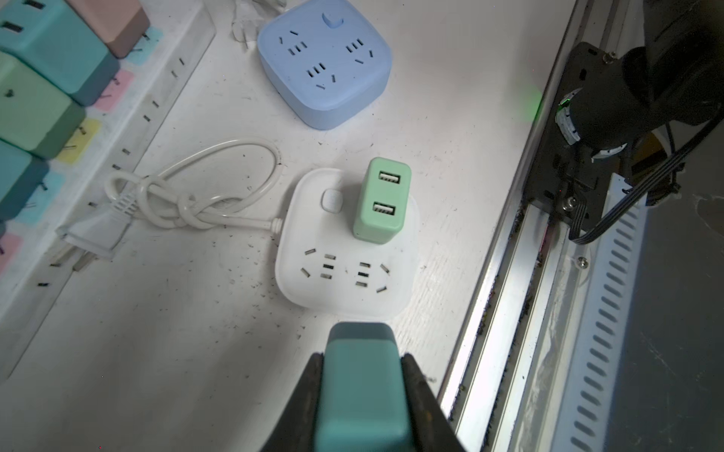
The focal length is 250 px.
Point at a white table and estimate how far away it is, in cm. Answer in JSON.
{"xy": [176, 353], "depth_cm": 18.0}
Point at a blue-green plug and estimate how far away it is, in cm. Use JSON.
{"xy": [362, 390], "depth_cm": 7.2}
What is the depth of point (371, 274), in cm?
17.9
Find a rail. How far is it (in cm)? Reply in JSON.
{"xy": [506, 313], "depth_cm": 21.5}
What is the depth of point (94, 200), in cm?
18.0
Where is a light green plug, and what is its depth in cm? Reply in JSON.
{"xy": [381, 200], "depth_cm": 14.3}
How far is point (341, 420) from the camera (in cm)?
6.5
